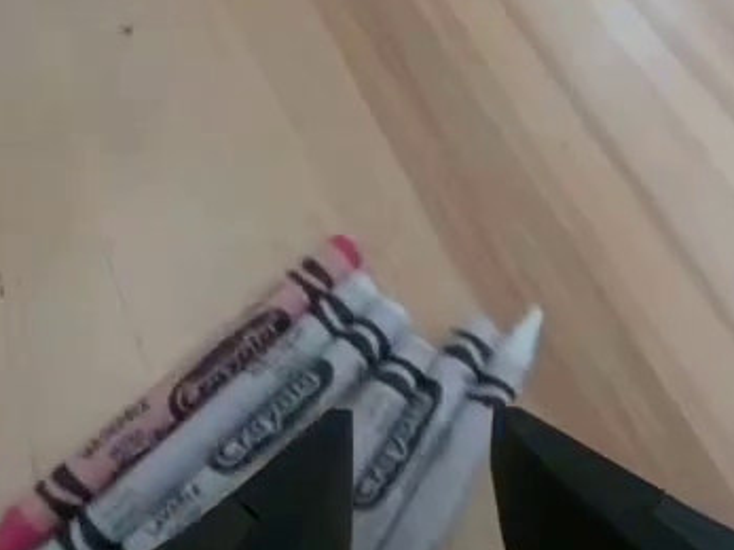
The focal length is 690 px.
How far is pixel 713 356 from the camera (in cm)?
14.6

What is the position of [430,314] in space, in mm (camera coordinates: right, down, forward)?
(13, 8, 146)

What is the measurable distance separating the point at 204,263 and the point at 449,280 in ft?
0.174

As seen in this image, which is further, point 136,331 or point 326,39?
point 326,39

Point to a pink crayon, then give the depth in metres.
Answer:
(202, 386), 0.131 metres

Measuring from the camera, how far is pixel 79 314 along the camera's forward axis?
5.53 inches

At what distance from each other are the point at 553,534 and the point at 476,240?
85mm

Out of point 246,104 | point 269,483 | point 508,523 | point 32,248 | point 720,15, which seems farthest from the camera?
point 720,15

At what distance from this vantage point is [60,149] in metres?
0.159

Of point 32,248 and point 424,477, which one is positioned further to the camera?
point 32,248

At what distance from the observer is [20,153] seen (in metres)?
0.158

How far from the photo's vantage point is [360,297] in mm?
145

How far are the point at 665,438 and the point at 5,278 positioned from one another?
140 millimetres

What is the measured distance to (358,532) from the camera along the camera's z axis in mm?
119

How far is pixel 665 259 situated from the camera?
156mm

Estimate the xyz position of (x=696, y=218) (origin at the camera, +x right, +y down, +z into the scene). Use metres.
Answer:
(0.077, -0.013, 0.162)

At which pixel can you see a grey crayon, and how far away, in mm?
(424,449), 128 mm

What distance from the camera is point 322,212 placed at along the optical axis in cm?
15.6

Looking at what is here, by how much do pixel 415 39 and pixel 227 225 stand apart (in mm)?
73
